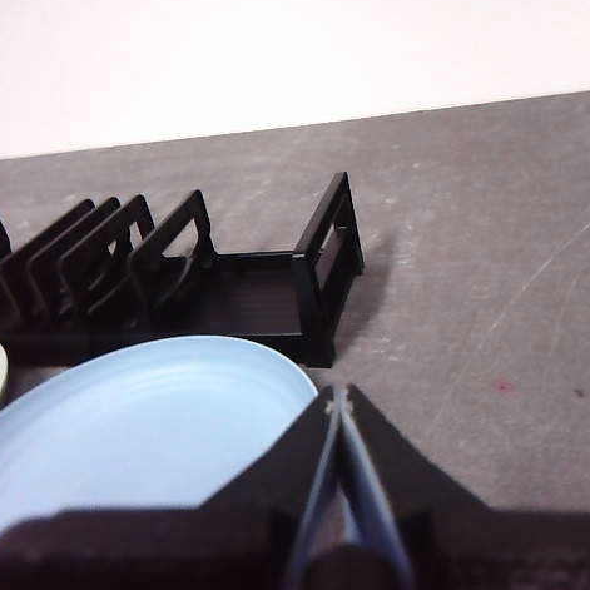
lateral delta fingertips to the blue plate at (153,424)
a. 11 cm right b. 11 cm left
b
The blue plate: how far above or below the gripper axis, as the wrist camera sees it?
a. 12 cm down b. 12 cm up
a
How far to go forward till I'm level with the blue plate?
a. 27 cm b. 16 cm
b
